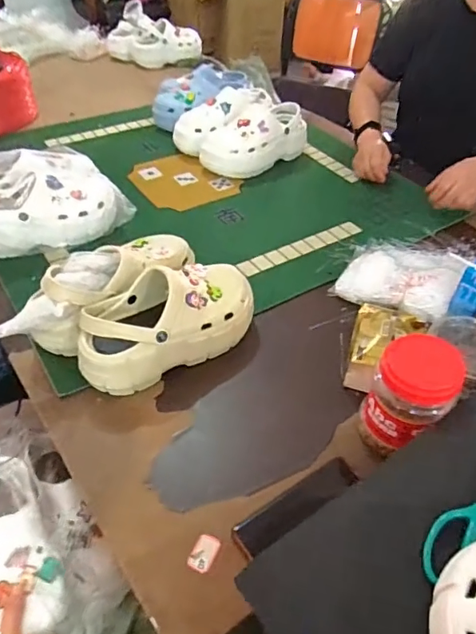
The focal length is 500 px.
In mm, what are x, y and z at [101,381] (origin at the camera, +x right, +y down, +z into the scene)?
(-176, 83, 649)

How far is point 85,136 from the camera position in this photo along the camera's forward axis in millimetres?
1249

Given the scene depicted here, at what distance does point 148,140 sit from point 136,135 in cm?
4.9

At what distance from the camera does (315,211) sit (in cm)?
105.9

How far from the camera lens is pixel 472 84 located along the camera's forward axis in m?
1.107

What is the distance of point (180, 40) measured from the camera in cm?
163.7

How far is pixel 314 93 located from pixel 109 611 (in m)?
2.103

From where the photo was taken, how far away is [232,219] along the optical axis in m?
1.020

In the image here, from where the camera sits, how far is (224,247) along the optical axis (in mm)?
978

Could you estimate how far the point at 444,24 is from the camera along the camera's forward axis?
1116 millimetres

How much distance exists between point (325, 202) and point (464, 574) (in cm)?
83.1

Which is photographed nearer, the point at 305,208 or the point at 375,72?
the point at 305,208

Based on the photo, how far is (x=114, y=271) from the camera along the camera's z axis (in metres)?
0.711

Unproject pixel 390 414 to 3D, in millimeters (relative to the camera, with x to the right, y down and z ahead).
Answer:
(175, 113, 578)

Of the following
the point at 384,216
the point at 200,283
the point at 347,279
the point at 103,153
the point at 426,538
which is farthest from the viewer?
the point at 103,153

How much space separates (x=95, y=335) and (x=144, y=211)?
1.277 feet

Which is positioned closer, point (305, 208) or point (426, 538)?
point (426, 538)

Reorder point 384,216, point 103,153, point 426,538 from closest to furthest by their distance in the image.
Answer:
point 426,538 < point 384,216 < point 103,153

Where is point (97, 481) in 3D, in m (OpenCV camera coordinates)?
(-0.169, 0.198, 0.601)

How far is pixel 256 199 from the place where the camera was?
42.10 inches

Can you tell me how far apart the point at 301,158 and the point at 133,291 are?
25.79 inches

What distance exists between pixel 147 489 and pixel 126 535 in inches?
2.05
